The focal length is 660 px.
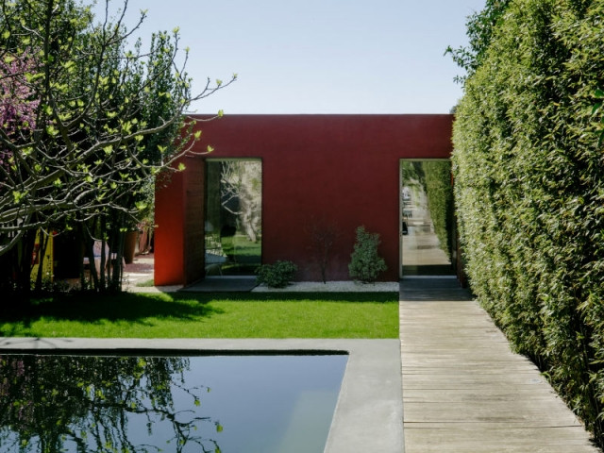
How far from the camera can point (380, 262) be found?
13.3 meters

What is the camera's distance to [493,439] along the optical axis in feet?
14.4

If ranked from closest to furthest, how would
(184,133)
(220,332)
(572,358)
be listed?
(572,358) → (220,332) → (184,133)

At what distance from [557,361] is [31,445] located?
3.99 metres

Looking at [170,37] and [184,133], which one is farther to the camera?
[184,133]

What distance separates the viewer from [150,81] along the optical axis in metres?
4.84

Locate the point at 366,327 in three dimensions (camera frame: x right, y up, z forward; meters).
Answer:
(0.85, -1.32, 8.70)

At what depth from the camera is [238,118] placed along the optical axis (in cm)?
1405

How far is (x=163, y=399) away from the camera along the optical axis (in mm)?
5812

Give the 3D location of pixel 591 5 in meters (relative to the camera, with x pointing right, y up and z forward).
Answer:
(1.66, 1.27, 3.78)

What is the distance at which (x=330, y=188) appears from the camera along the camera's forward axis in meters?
14.0

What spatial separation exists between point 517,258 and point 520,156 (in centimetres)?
101

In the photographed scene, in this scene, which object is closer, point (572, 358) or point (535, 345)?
point (572, 358)

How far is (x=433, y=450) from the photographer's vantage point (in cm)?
420

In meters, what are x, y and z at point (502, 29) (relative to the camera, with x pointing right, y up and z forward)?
(1.99, 1.95, 6.55)

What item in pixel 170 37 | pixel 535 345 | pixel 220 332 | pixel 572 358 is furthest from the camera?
pixel 170 37

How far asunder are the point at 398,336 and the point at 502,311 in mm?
1275

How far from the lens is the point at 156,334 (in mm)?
8250

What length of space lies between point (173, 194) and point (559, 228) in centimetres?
1002

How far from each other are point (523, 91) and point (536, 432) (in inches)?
107

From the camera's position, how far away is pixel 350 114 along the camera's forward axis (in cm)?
1394

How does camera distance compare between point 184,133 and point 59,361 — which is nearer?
point 59,361

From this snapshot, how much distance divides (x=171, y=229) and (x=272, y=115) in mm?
3219
